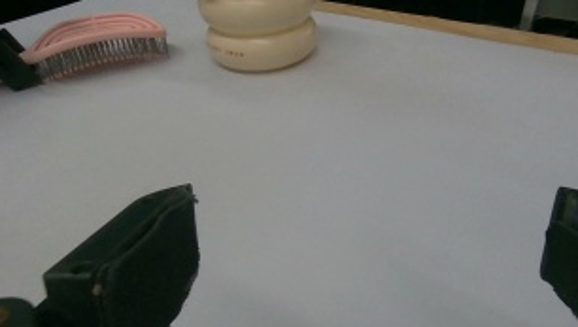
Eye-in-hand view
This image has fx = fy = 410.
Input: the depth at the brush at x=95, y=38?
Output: 38.8 centimetres
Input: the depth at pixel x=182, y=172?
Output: 26.5 centimetres
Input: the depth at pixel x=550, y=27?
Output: 152.5 centimetres
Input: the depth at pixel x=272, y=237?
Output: 21.2 centimetres
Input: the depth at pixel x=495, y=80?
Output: 32.2 centimetres
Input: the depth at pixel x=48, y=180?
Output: 27.3 centimetres
